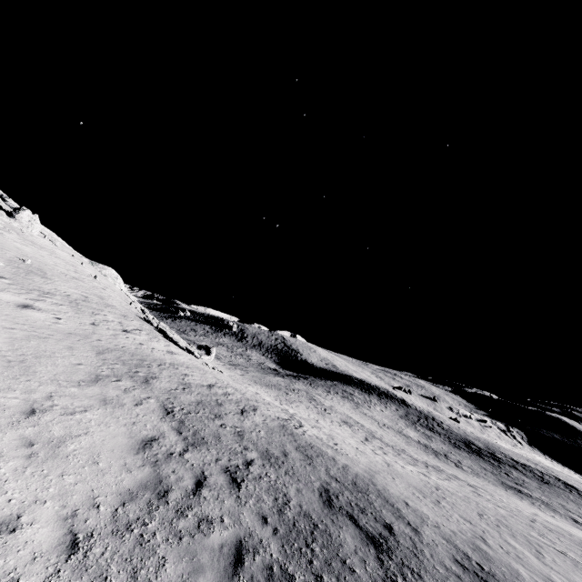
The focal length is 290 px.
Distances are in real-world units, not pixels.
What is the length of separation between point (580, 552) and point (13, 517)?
21.9m

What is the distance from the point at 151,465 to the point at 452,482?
936 inches

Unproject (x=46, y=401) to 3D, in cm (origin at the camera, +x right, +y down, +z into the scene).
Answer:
(-708, 320, 844)

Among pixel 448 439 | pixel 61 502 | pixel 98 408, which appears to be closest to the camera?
pixel 61 502

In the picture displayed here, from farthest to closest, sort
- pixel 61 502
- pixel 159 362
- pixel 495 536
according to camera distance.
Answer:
pixel 159 362
pixel 495 536
pixel 61 502

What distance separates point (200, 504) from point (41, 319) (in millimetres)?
12091

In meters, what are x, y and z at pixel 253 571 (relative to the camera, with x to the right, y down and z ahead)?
(-0.76, 5.67, 5.88)

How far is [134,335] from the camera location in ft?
61.8

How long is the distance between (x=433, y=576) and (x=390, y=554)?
1.06 metres

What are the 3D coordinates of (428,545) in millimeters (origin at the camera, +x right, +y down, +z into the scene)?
(4050, 7472, 8555)

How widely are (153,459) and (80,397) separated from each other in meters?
3.44

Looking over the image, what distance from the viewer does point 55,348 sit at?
11656 millimetres

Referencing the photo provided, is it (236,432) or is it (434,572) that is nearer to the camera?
(434,572)

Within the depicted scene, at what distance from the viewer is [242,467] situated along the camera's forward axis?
30.3 feet

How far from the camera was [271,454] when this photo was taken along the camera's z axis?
10.9 m

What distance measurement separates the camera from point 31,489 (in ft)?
18.7

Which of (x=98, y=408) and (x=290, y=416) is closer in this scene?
(x=98, y=408)

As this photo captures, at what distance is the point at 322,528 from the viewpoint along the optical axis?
7730 millimetres

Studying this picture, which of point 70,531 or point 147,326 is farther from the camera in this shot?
point 147,326

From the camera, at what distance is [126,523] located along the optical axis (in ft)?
19.4

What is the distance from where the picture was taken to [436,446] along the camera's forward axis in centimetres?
4856

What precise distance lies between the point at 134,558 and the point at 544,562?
13.8 m

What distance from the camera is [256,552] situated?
6355mm
